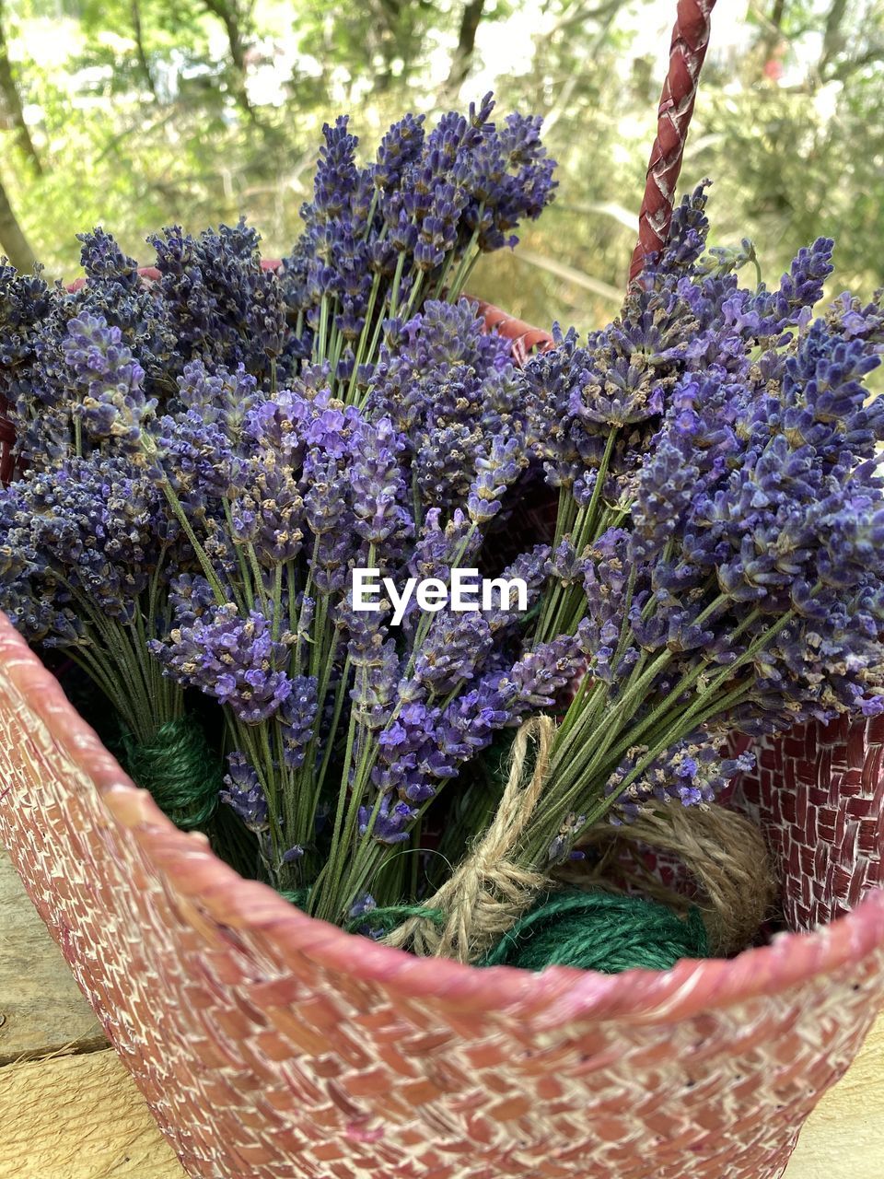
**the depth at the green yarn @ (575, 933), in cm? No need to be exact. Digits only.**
38

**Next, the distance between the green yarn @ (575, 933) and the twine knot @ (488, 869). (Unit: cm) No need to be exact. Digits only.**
3

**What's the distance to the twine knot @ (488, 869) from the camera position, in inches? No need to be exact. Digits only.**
14

